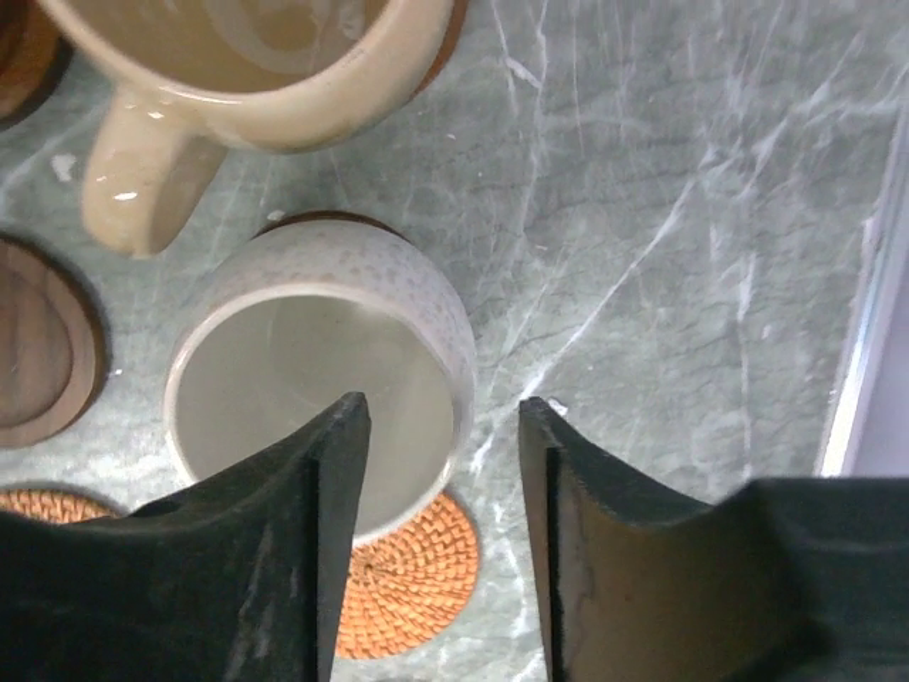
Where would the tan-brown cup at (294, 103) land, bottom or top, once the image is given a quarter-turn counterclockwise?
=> bottom
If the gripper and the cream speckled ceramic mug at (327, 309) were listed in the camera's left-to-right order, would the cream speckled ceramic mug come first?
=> yes
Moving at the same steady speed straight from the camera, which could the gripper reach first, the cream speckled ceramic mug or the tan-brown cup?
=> the tan-brown cup
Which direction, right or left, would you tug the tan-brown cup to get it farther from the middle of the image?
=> left
